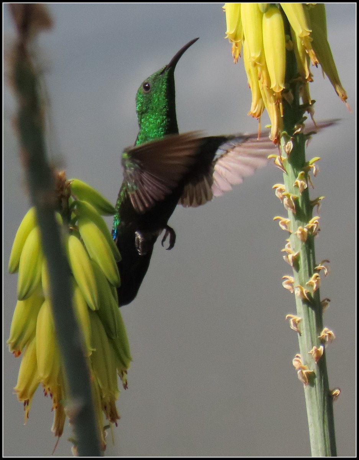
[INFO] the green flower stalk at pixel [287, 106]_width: 1.1cm.
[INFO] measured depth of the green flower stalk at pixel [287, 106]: 26.8cm.
